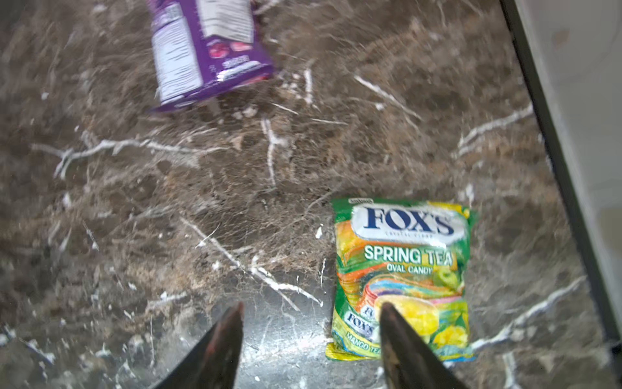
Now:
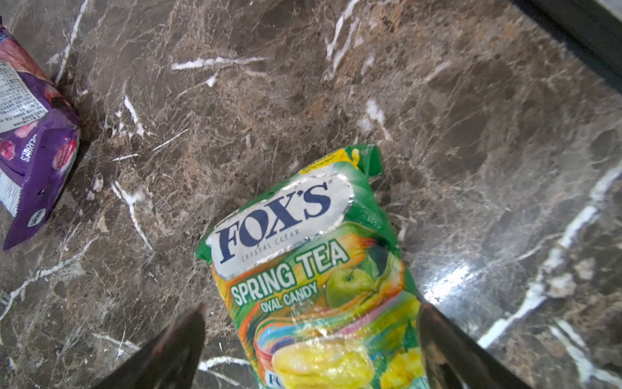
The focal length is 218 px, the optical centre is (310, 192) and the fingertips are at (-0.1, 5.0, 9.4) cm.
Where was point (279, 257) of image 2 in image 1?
[415, 244]
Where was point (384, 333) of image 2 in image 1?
[450, 312]
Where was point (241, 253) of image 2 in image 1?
[386, 229]
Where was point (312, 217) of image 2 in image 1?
[442, 234]
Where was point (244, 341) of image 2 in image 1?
[352, 281]
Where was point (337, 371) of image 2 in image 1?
[417, 321]
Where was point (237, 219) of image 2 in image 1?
[382, 207]
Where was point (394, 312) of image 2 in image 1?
[457, 304]
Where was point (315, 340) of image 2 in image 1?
[414, 298]
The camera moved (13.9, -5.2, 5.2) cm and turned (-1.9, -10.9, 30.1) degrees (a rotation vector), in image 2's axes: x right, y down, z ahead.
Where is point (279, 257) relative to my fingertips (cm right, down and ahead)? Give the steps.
Match in image 1: (415, 244)
Lens distortion: small
With the camera's turn undone = (415, 244) rotated by (1.9, 10.9, -30.1) degrees = (482, 164)
Shift in x = 482 - 279 = 203 px
Pixels from centre = 482 - 310 = 172 px
Depth = (focal length * move right - pixels from centre * move ahead) / shift = (218 * 13.9 - 172 * 5.2) / 203 = (3030.2 - 894.4) / 203 = 2135.8 / 203 = 10.5 cm
Right of the camera ≈ -1.5 cm
Down from the camera ≈ 2.9 cm
Offset = (right, down, depth) - fingertips = (-1.5, 2.9, 10.5) - (-0.1, 5.0, 9.4) = (-1.4, -2.1, 1.1) cm
Is that point where the fingertips would close? no
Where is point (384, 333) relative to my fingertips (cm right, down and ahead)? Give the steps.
Match in image 1: (450, 312)
Lens distortion: small
With the camera's turn undone = (450, 312) rotated by (1.9, 10.9, -30.1) degrees = (564, 212)
Shift in x = 564 - 384 = 180 px
Pixels from centre = 564 - 310 = 254 px
Depth = (focal length * move right - pixels from centre * move ahead) / shift = (218 * 13.9 - 254 * 5.2) / 180 = (3030.2 - 1320.8) / 180 = 1709.4 / 180 = 9.5 cm
Right of the camera ≈ 3.2 cm
Down from the camera ≈ 5.8 cm
Offset = (right, down, depth) - fingertips = (3.2, 5.8, 9.5) - (-0.1, 5.0, 9.4) = (3.3, 0.8, 0.1) cm
Is that point where the fingertips would close? maybe
